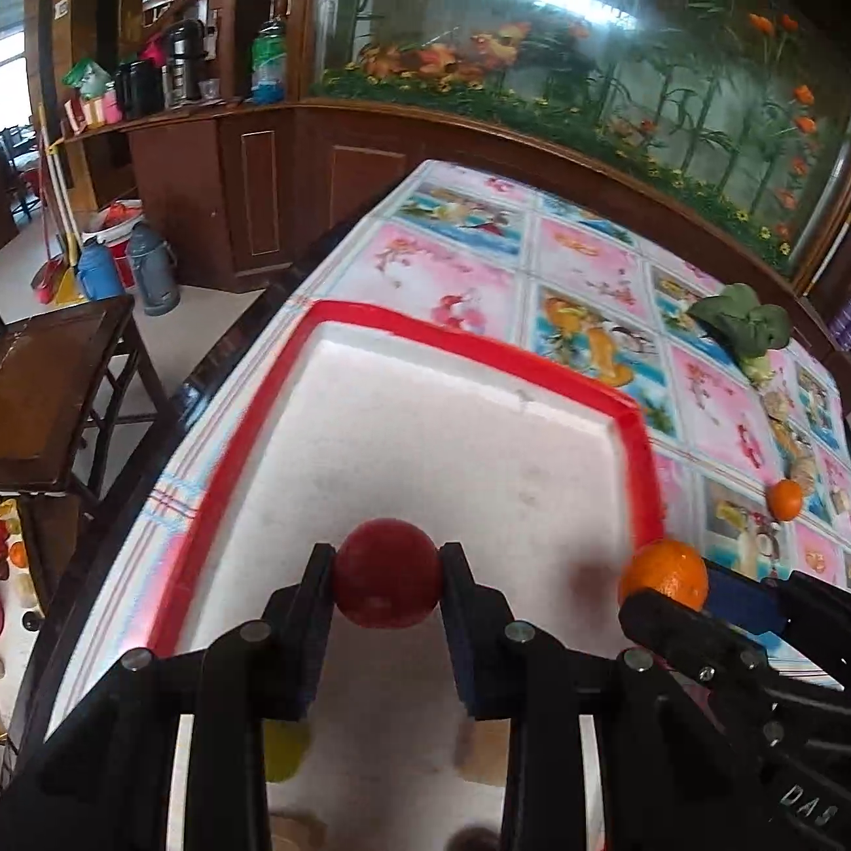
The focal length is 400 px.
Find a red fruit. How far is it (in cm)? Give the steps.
Location: (386, 573)
Edge pixels: (387, 518), (387, 628)
Span in the image = 628 - 518 = 110 px
Physical span ≈ 3.0 cm
Depth = focal length × physical span / span in the image = 400 × 3.0 / 110 = 10.9 cm
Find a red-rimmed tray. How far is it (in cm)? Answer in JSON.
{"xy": [633, 419], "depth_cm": 20.0}
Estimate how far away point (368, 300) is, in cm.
25.4
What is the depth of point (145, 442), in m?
0.173
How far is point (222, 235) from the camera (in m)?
1.155
